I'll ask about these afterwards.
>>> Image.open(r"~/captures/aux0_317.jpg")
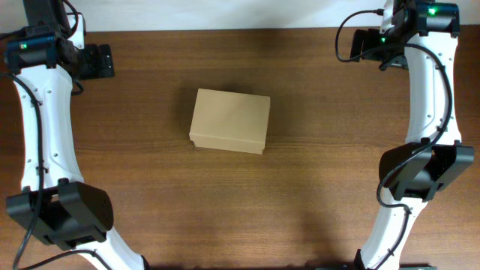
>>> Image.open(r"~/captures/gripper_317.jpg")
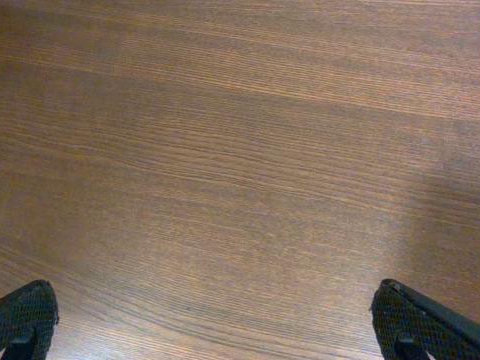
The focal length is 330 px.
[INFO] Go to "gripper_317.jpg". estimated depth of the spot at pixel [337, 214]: 33.4 centimetres
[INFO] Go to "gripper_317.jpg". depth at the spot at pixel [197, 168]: 34.8 centimetres
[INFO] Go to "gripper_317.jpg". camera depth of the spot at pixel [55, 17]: 38.0 centimetres
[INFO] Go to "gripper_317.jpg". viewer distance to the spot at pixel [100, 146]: 35.9 centimetres
